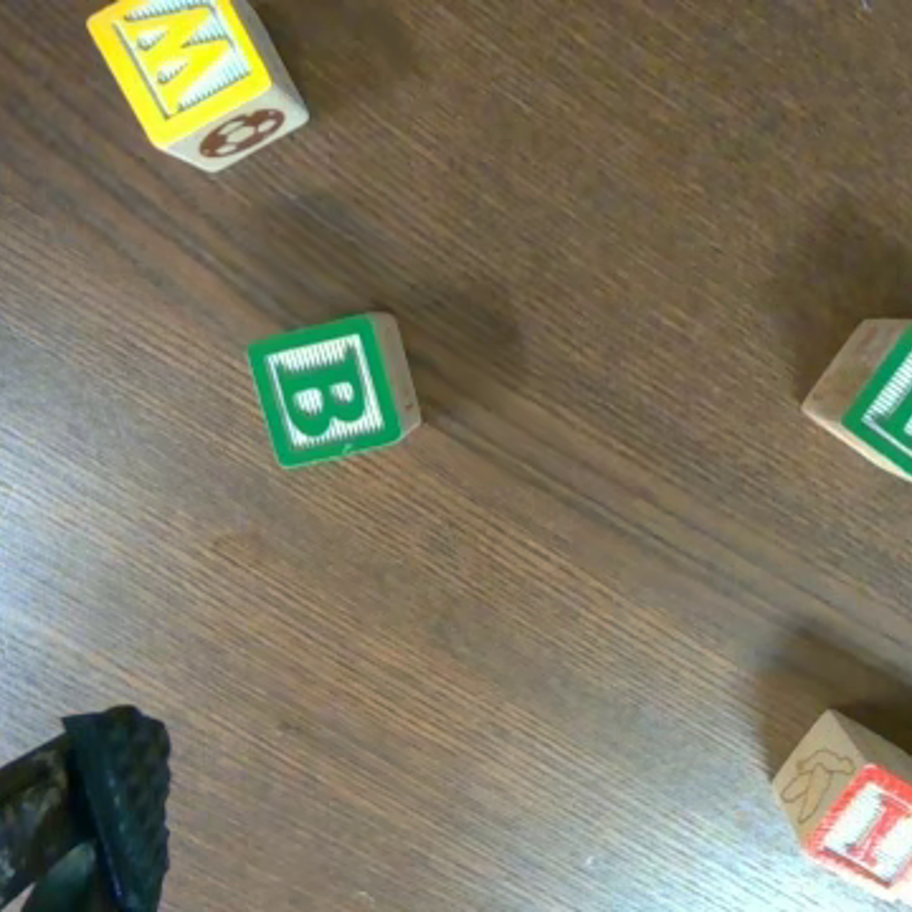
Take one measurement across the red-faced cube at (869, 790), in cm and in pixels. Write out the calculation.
True size ≈ 3.6 cm
Edges: (819, 859), (899, 751)
Size in pixels = √((899 - 819)² + (859 - 751)²) = 134 px
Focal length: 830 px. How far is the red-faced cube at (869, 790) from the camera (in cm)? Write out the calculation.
Depth = focal length × true size / size in pixels = 830 × 3.6 / 134 = 22.3 cm
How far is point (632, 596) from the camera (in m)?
0.23
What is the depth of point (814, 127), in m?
0.21
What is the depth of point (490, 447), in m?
0.22
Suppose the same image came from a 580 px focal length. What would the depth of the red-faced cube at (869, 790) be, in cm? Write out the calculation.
Depth = focal length × true size / size in pixels = 580 × 3.6 / 134 = 15.6 cm
